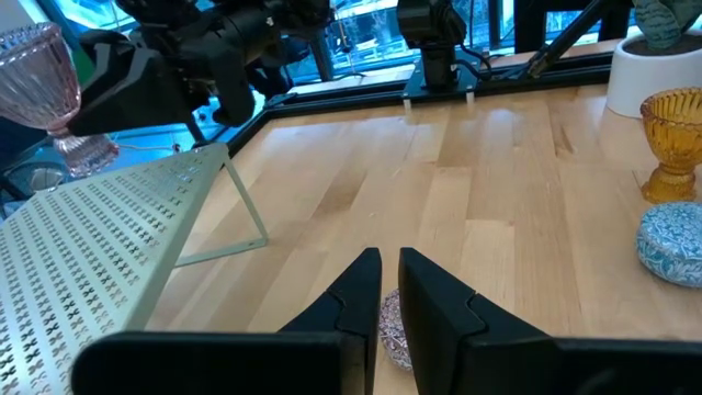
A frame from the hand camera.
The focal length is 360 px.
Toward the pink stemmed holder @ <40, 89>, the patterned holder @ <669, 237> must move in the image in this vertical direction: up.
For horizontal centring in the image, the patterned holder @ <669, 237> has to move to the left.
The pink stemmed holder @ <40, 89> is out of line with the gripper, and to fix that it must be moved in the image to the right.
